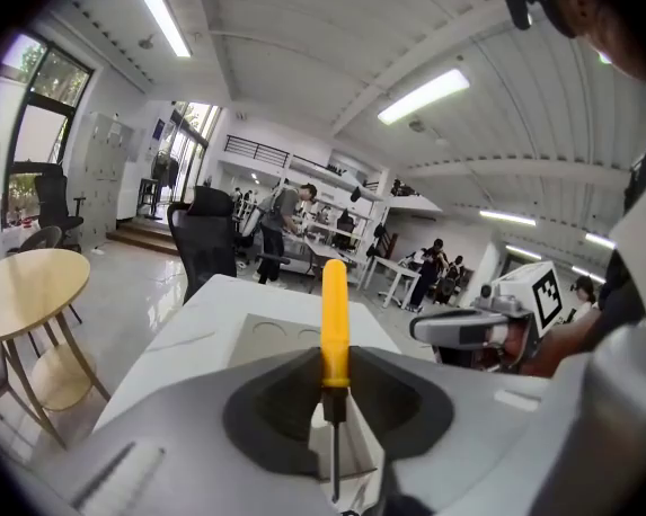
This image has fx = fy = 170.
Tell me the distance from the viewpoint to the spot at pixel (418,295). Give it in meters. Just the number.
3.05
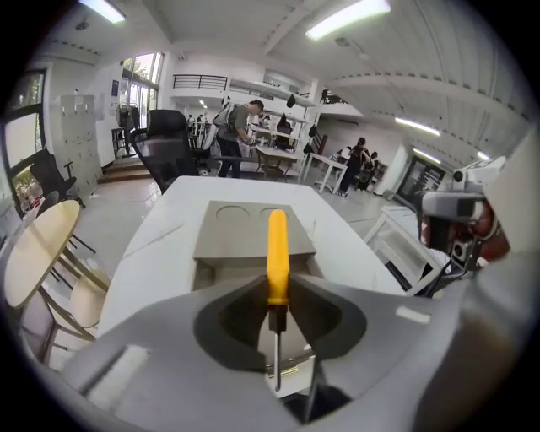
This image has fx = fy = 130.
Tell me the distance from the viewpoint to the spot at pixel (358,169). Give it in meters. Just the number.
2.73
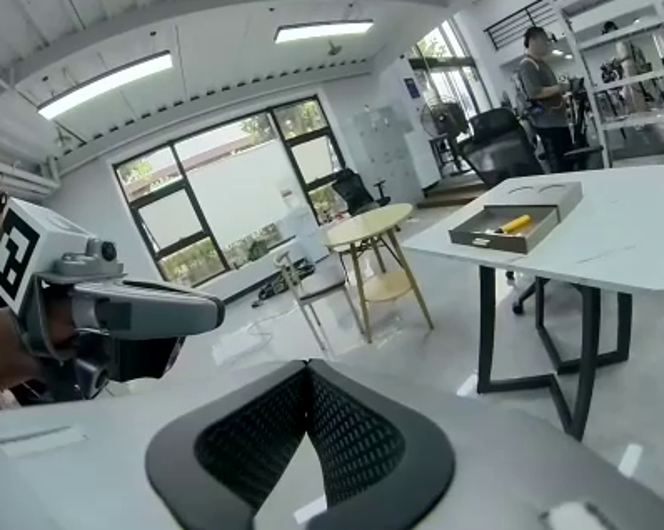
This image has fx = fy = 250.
Tell me the distance from the viewpoint to the spot at pixel (366,222). Give it in meters. Just the number.
1.51
